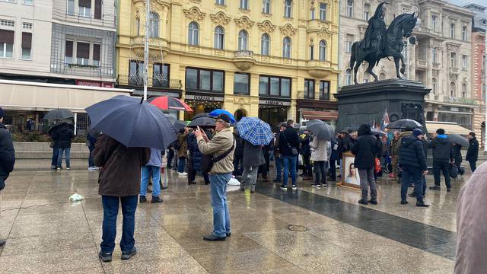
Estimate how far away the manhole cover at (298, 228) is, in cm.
619.9
